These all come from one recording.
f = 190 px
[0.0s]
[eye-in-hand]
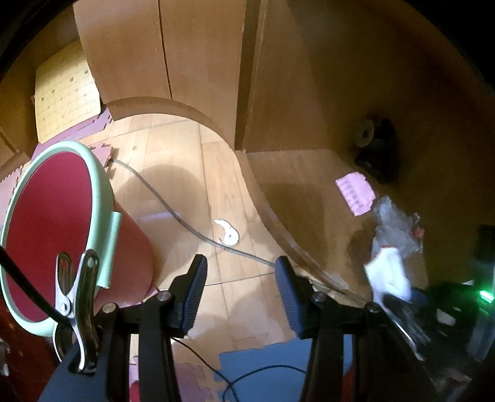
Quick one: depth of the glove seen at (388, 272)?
From the viewpoint of this photo, the glove seen at (388, 272) is 0.163 m away.
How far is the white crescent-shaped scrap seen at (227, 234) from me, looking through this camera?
Measured from the camera, the white crescent-shaped scrap seen at (227, 234) is 0.403 m away.
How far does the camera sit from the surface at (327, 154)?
From where the picture was taken, the surface at (327, 154) is about 0.363 m away.
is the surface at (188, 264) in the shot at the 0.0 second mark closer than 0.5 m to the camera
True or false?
true
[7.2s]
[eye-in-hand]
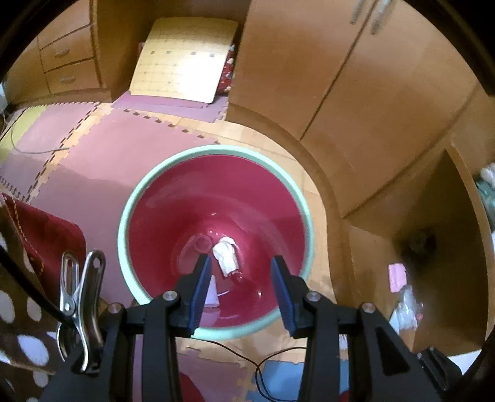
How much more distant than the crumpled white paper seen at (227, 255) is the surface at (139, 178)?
The range offset of the surface at (139, 178) beyond the crumpled white paper seen at (227, 255) is 0.073 m.
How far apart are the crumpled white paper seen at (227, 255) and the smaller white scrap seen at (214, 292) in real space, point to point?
The real-world distance between the crumpled white paper seen at (227, 255) and the smaller white scrap seen at (214, 292) is approximately 0.089 m.
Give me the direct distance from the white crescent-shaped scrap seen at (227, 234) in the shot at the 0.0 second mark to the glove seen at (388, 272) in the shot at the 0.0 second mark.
The straight-line distance between the white crescent-shaped scrap seen at (227, 234) in the shot at the 0.0 second mark and the glove seen at (388, 272) in the shot at the 0.0 second mark is 0.313 m.
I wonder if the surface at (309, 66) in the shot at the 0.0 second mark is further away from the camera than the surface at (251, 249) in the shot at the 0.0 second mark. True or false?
false
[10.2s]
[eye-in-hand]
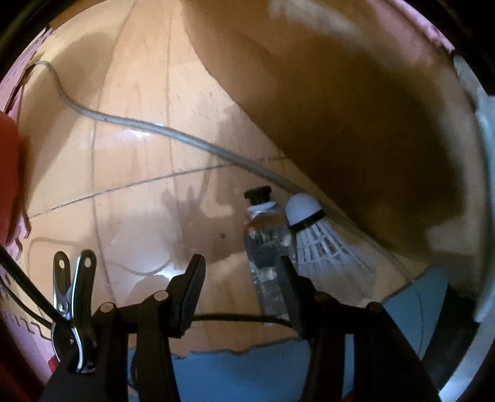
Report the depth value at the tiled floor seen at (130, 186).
Relative to the camera, the tiled floor seen at (130, 186) sits at a depth of 0.128 m.
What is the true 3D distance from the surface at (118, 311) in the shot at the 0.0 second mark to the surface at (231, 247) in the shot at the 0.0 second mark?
A string stretched from the surface at (118, 311) in the shot at the 0.0 second mark to the surface at (231, 247) in the shot at the 0.0 second mark would measure 0.334 m.
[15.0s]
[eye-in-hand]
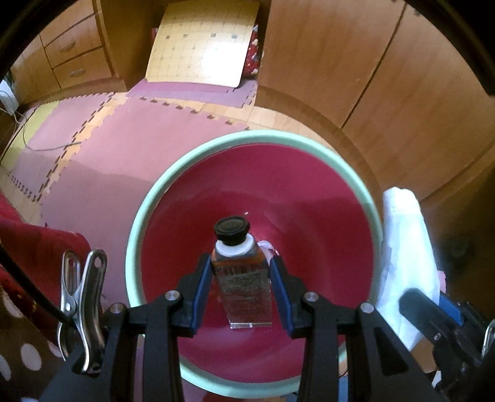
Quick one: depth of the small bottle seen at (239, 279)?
The depth of the small bottle seen at (239, 279) is 0.113 m.
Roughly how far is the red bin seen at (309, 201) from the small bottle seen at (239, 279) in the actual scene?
The segment joining the red bin seen at (309, 201) and the small bottle seen at (239, 279) has a length of 0.153 m.
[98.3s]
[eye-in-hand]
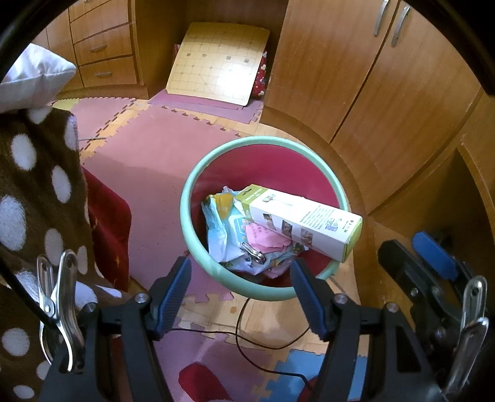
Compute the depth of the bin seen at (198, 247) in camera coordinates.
The estimated depth of the bin seen at (198, 247) from the camera is 0.193 m.
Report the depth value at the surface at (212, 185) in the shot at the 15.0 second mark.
The photo places the surface at (212, 185) in the shot at the 15.0 second mark at a depth of 0.216 m.
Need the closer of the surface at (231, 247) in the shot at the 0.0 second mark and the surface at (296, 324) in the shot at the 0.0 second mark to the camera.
The surface at (231, 247) in the shot at the 0.0 second mark and the surface at (296, 324) in the shot at the 0.0 second mark differ in depth, and the closer of them is the surface at (296, 324) in the shot at the 0.0 second mark.
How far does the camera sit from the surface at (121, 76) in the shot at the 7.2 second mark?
The surface at (121, 76) in the shot at the 7.2 second mark appears at a camera distance of 0.600 m.
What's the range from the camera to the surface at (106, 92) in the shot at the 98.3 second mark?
The surface at (106, 92) in the shot at the 98.3 second mark sits 0.732 m from the camera.
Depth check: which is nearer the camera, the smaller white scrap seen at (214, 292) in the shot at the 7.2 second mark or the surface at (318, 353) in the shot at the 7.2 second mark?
Comparing how far the smaller white scrap seen at (214, 292) in the shot at the 7.2 second mark and the surface at (318, 353) in the shot at the 7.2 second mark are from the camera, the nearer is the surface at (318, 353) in the shot at the 7.2 second mark.
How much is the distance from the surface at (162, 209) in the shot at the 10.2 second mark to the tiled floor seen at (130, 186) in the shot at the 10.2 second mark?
Between the surface at (162, 209) in the shot at the 10.2 second mark and the tiled floor seen at (130, 186) in the shot at the 10.2 second mark, the distance is 0.033 m.
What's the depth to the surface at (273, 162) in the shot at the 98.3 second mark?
The surface at (273, 162) in the shot at the 98.3 second mark appears at a camera distance of 0.328 m.
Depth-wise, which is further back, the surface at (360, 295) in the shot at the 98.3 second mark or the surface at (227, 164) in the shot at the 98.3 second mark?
Between the surface at (360, 295) in the shot at the 98.3 second mark and the surface at (227, 164) in the shot at the 98.3 second mark, the greater distance from the camera belongs to the surface at (360, 295) in the shot at the 98.3 second mark.
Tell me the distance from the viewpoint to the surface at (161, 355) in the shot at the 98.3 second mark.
The estimated depth of the surface at (161, 355) in the shot at the 98.3 second mark from the camera is 0.319 m.
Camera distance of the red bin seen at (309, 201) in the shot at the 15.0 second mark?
The red bin seen at (309, 201) in the shot at the 15.0 second mark is at a depth of 0.226 m.
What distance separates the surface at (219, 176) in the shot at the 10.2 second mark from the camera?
The scene depth at the surface at (219, 176) in the shot at the 10.2 second mark is 0.134 m.
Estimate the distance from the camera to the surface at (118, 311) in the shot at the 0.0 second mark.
By my estimate, the surface at (118, 311) in the shot at the 0.0 second mark is 0.063 m from the camera.
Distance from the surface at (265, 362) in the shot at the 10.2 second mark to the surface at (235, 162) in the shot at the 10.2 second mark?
As the crow flies, the surface at (235, 162) in the shot at the 10.2 second mark to the surface at (265, 362) in the shot at the 10.2 second mark is 0.176 m.
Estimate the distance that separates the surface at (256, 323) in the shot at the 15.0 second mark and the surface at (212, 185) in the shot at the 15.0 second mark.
The segment joining the surface at (256, 323) in the shot at the 15.0 second mark and the surface at (212, 185) in the shot at the 15.0 second mark has a length of 0.152 m.
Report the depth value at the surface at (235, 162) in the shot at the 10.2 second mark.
The distance from the camera to the surface at (235, 162) in the shot at the 10.2 second mark comes out to 0.135 m.
